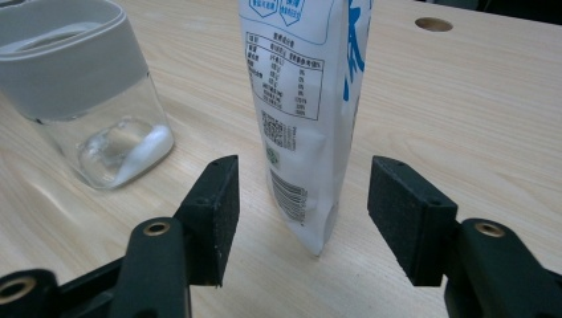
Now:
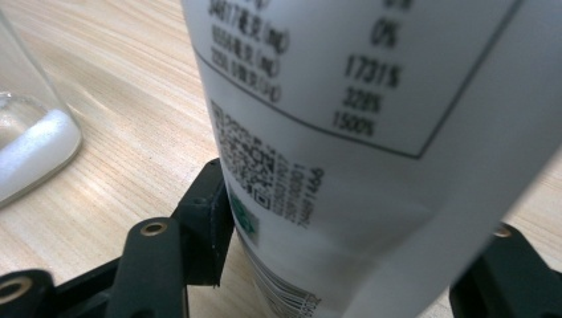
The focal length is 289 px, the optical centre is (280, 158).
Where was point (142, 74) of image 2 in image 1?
[197, 103]
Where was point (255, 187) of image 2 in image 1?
[277, 138]
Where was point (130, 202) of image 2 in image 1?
hidden
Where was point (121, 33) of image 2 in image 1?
[178, 77]
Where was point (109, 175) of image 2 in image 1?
[192, 159]
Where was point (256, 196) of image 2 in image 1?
[277, 142]
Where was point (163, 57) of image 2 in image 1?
[209, 90]
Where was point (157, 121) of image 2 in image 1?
[214, 129]
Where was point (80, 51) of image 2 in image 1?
[160, 90]
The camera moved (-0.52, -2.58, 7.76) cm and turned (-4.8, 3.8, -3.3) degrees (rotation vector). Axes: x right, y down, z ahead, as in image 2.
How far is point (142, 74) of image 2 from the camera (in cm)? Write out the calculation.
Match in image 1: (197, 103)
Lens distortion: small
Corrected for the turn = (197, 103) rotated by (4.8, -3.8, 3.3) degrees = (178, 70)
Shift in x = 178 - 142 = 36 px
Pixels from centre = 178 - 280 = -102 px
Depth = (focal length * move right - pixels from centre * move ahead) / shift = (289 * (-0.52) - (-102) * 7.76) / 36 = (-150.28 - (-791.52)) / 36 = 641.24 / 36 = 17.8 cm
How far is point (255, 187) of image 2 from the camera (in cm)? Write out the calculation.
Match in image 1: (277, 138)
Lens distortion: small
Corrected for the turn = (277, 138) rotated by (4.8, -3.8, 3.3) degrees = (260, 113)
Shift in y = 113 - 187 = -74 px
Pixels from centre = 113 - 158 = -45 px
Depth = (focal length * move down - pixels from centre * move ahead) / shift = (289 * (-2.58) - (-45) * 7.76) / (-74) = (-745.62 - (-349.2)) / (-74) = -396.42 / (-74) = 5.4 cm
